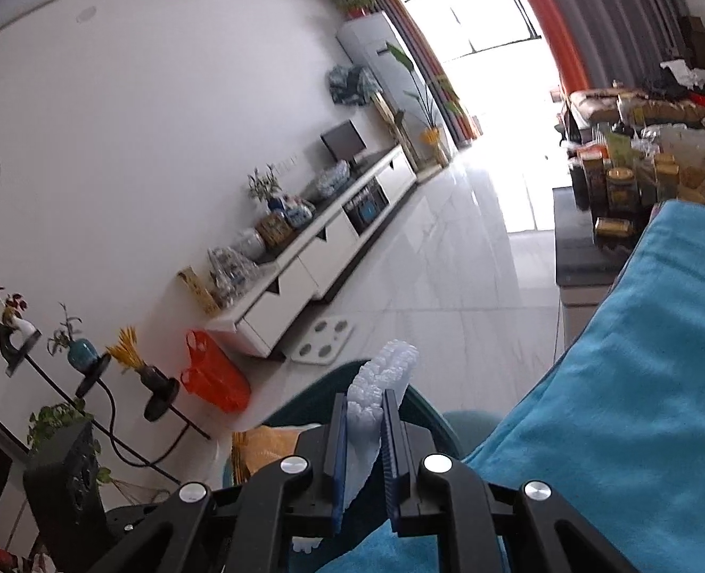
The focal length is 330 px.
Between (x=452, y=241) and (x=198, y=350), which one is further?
(x=452, y=241)

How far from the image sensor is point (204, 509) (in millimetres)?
54

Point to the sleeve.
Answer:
[376, 396]

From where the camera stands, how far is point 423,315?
4.485 ft

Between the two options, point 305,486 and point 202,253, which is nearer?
point 305,486

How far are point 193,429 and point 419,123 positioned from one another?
9.948 ft

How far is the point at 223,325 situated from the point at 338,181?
128.4cm

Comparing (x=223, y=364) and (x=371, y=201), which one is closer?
(x=223, y=364)

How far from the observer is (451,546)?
45 millimetres

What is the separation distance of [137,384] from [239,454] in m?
1.457

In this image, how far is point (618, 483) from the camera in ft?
0.266

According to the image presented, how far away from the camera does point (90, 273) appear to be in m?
1.189

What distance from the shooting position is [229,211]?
1.772 m

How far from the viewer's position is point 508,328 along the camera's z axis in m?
1.077

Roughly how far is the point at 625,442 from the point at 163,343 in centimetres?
171.4

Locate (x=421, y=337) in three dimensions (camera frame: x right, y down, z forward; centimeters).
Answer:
(27.4, 20.0, 125.6)

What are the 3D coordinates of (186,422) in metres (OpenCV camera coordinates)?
(-0.831, 0.644, 1.361)

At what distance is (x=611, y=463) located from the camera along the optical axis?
0.089m
